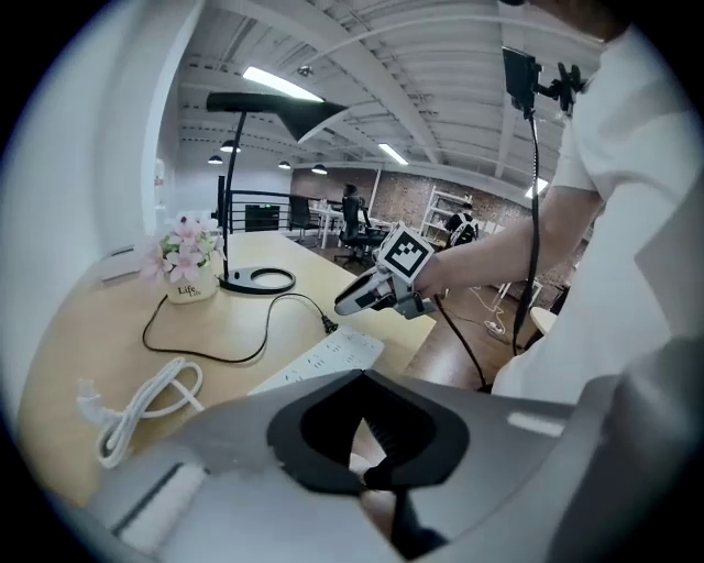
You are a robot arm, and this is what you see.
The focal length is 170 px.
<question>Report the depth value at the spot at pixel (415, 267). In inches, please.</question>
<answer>10.0 in.</answer>
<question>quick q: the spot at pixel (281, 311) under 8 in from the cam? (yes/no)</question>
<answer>no</answer>
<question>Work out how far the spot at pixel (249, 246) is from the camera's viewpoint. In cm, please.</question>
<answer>66.6 cm, roughly.</answer>
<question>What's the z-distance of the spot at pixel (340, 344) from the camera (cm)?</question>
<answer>27.9 cm from the camera.</answer>
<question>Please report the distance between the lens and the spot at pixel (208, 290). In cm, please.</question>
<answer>About 32.5 cm.</answer>
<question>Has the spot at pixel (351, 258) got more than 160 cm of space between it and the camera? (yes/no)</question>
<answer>yes</answer>
